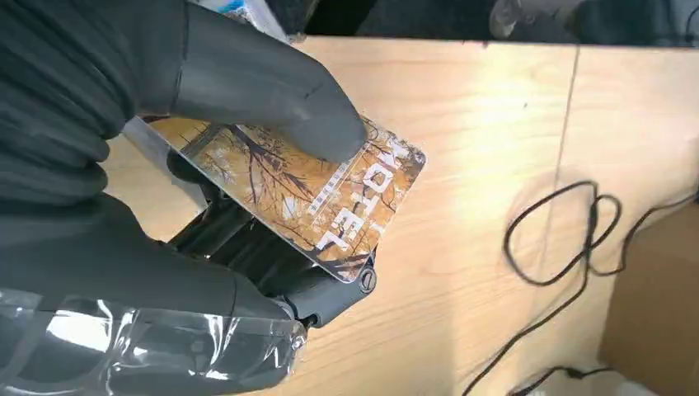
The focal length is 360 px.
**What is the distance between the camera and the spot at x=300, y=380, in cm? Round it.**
27 cm

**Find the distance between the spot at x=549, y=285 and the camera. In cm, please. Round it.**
40 cm

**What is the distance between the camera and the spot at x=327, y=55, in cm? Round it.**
22 cm

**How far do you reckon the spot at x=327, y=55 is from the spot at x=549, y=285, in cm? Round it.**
36 cm

